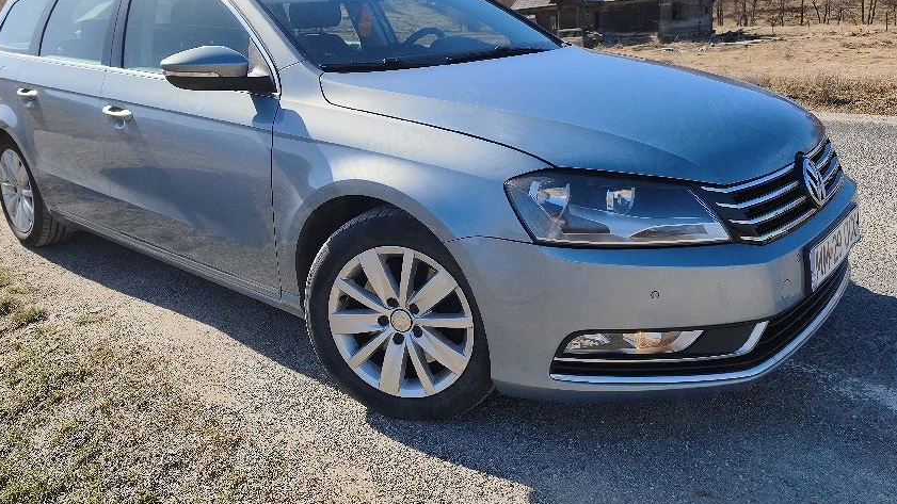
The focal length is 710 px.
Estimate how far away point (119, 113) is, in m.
2.763
